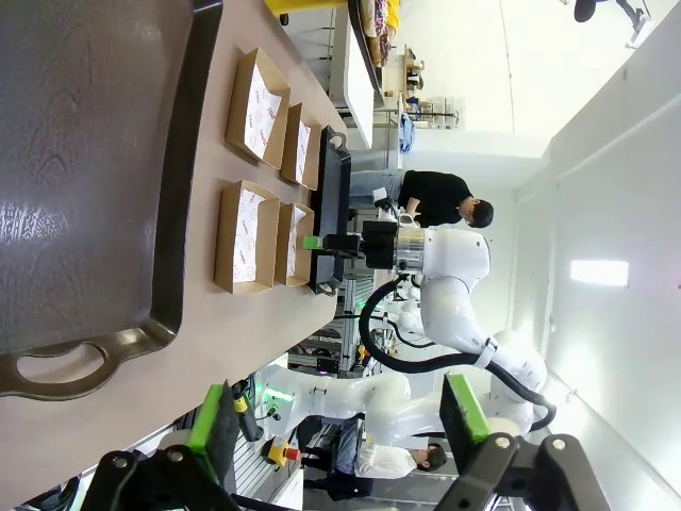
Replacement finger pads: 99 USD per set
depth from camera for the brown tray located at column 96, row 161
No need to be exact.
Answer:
259 millimeters.
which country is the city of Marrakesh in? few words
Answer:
Morocco
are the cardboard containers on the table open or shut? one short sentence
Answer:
They are open at the top.
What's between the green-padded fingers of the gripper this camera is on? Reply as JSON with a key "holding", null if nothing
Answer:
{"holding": null}
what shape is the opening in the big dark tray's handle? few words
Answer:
Roughly oval
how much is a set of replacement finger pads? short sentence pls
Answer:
A set of replacement finger pads costs 99 USD.
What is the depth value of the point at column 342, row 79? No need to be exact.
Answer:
1226 millimeters.
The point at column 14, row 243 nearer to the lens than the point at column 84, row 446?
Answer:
Yes.
